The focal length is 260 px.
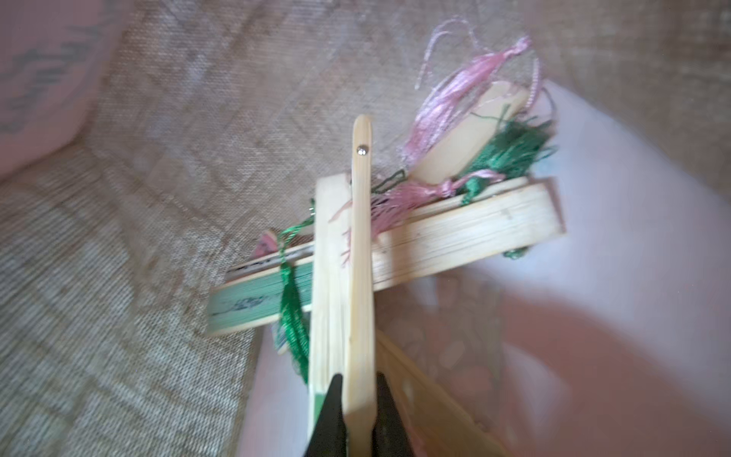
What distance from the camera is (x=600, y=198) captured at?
0.130 m

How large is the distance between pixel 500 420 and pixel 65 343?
0.729 feet

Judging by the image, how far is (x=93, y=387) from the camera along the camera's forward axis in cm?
14.1

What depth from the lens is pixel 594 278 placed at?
0.120 m

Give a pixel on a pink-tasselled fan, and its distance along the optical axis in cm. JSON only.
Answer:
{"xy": [467, 135], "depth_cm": 15.9}

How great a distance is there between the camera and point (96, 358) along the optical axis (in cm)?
14.4

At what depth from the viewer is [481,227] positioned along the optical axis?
0.455 ft

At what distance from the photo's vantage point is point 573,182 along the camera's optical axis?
0.453 ft

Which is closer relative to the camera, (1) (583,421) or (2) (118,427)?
(1) (583,421)

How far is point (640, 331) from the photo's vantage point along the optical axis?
0.106 m

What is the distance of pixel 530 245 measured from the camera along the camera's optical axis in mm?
137

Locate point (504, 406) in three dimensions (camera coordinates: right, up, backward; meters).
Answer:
(0.067, -0.073, -0.119)

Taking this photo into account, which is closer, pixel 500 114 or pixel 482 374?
pixel 482 374

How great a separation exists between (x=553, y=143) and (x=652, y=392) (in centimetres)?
11.8

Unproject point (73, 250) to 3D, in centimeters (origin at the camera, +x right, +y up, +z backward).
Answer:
(-16.0, -0.6, -14.3)

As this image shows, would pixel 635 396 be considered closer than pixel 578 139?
Yes

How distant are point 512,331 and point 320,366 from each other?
9.6 centimetres

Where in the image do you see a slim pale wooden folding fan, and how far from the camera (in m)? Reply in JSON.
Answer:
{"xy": [362, 238], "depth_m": 0.092}

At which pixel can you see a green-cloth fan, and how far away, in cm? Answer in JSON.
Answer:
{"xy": [253, 304], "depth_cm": 16.3}
